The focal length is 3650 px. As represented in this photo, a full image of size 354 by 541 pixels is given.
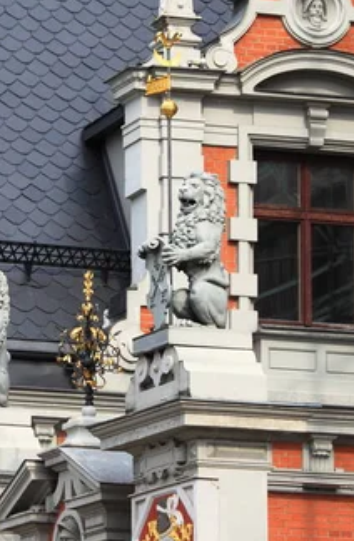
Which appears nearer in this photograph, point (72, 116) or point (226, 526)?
point (226, 526)

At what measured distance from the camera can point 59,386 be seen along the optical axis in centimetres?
3600

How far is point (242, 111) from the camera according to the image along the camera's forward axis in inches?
1412

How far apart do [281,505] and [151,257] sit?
17.1ft

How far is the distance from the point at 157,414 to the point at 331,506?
6.05 meters

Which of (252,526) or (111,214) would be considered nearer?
(252,526)

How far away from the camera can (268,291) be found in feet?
117

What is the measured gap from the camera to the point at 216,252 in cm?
2874

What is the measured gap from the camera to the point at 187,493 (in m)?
28.1

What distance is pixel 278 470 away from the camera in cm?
3425

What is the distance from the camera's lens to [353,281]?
118 feet

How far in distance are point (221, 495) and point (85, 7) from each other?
12057 millimetres

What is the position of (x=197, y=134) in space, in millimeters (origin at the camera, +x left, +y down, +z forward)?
(-204, -1327, 35589)

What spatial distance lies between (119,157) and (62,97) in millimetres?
1435

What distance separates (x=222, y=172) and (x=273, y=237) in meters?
0.84

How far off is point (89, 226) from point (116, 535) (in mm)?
8146

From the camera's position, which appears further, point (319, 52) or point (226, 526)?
point (319, 52)

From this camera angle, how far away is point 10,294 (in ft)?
120

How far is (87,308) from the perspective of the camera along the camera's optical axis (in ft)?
106

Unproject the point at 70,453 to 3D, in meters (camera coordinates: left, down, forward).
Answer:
(0.88, 1.51, 30.16)

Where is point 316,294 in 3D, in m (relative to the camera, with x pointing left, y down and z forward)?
(-1.37, 0.24, 35.83)
